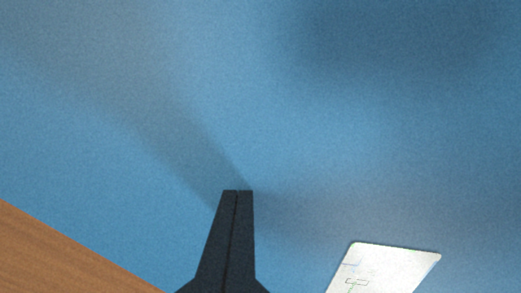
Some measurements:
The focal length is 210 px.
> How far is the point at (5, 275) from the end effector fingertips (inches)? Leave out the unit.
6.6
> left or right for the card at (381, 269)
right
